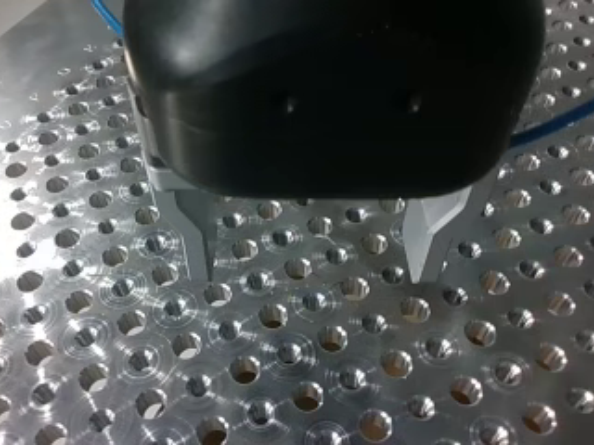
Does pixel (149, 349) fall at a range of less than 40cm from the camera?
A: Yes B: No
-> A
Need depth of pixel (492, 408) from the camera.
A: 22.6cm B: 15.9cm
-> B
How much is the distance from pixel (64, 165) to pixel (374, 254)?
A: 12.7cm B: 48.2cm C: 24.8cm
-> A
